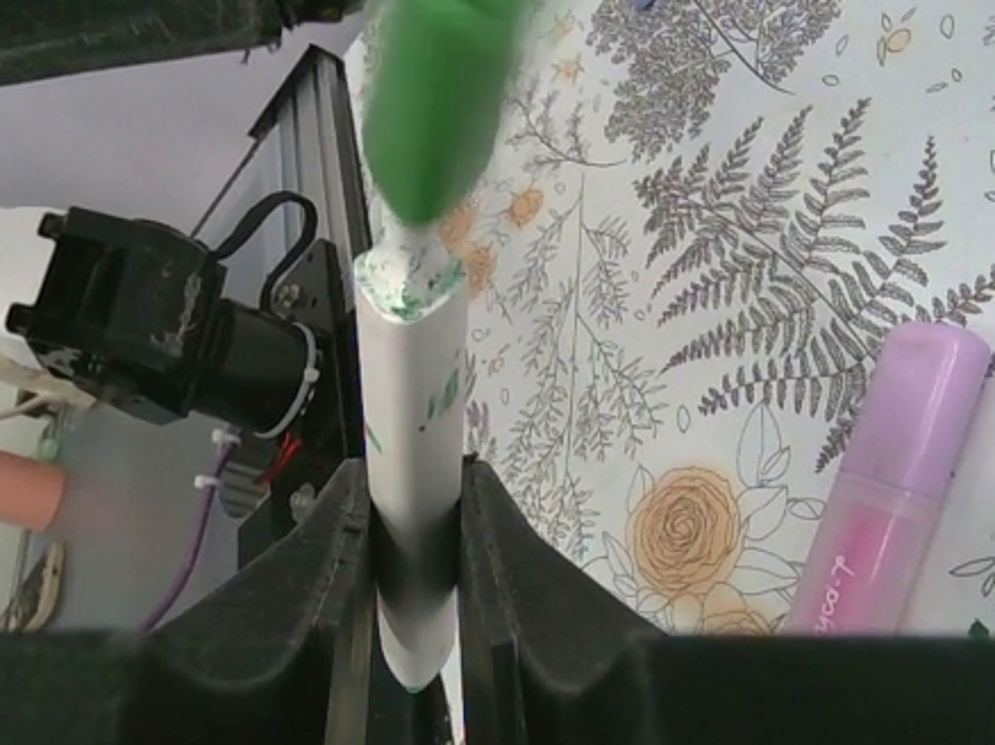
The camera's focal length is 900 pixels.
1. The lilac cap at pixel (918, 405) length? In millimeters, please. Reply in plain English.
I make the lilac cap at pixel (918, 405) about 39 mm.
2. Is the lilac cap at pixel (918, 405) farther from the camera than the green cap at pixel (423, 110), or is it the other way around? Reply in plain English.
That would be the lilac cap.
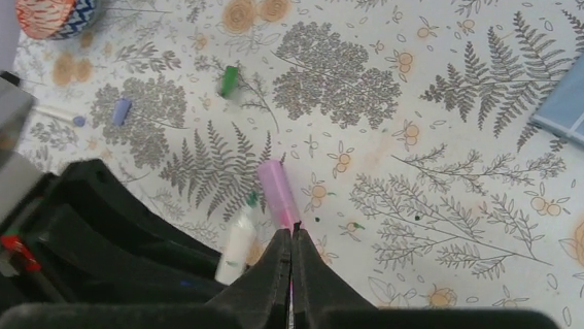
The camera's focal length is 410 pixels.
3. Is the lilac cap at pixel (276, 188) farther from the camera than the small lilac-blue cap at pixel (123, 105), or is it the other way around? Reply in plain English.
That would be the small lilac-blue cap.
